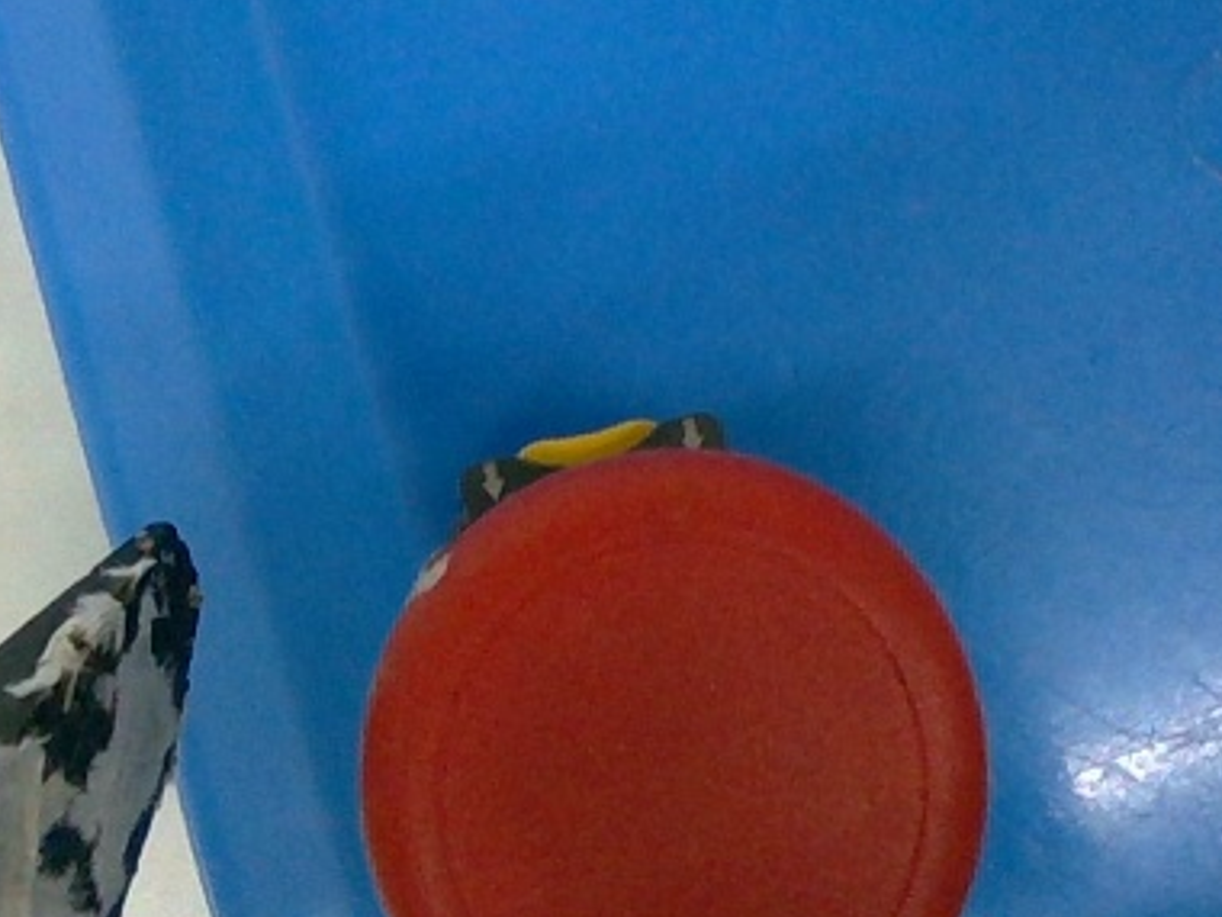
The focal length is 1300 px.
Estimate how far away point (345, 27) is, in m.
0.158
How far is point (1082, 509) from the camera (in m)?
0.152
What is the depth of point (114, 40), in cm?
13.1
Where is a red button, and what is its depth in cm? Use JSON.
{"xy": [676, 754], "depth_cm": 7.7}
